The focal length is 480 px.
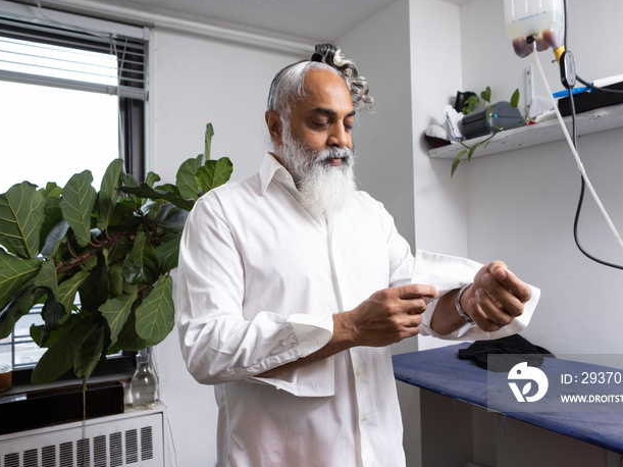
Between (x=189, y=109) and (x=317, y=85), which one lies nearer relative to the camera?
(x=317, y=85)

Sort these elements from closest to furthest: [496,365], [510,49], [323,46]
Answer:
1. [323,46]
2. [496,365]
3. [510,49]

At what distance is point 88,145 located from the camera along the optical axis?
2.56 meters

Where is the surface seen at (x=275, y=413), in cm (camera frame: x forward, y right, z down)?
(101, -8, 38)

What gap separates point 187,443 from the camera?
99.6 inches

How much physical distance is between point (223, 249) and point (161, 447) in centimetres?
164

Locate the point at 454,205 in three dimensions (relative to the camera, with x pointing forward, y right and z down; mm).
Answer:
(2547, 771, -151)

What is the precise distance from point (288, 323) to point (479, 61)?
83.9 inches

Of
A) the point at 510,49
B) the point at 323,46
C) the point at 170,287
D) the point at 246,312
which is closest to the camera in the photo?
the point at 246,312

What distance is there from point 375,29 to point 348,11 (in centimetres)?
18

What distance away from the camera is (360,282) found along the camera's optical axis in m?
1.12

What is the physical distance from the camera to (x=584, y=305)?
1.99 m

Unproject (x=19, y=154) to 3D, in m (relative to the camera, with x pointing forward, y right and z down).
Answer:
(2.40, -1.44, -0.39)

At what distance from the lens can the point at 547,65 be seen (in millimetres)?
2137

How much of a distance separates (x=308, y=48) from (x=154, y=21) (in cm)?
94

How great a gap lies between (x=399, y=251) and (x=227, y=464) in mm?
662

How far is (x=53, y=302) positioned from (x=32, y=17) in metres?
1.69

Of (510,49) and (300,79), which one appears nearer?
(300,79)

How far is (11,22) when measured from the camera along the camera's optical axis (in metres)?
2.36

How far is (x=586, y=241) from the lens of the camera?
197cm

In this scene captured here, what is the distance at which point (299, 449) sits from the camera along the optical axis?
1.00 meters

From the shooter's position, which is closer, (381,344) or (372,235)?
(381,344)

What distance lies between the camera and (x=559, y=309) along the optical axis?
82.6 inches
